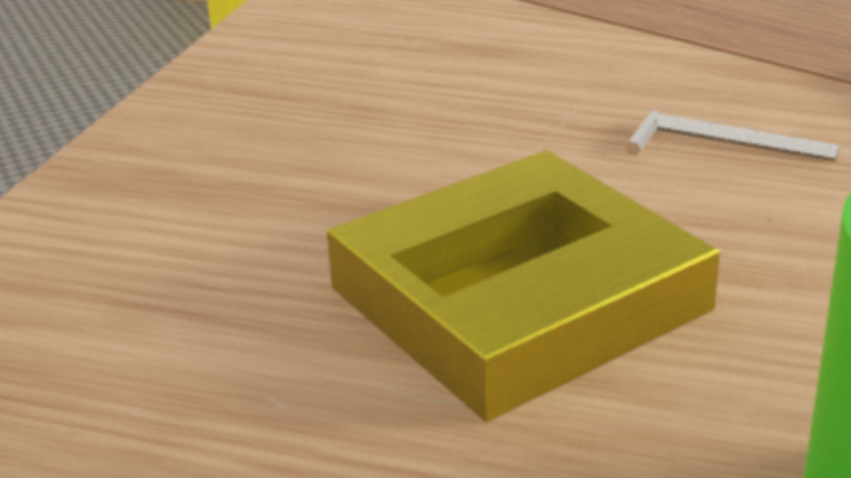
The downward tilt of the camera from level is 32 deg.
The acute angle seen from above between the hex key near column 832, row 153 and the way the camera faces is 62 deg.
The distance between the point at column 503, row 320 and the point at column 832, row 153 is 5.6 inches.
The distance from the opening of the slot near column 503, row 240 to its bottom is 0.5 inches.
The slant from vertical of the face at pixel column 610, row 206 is 90 deg.
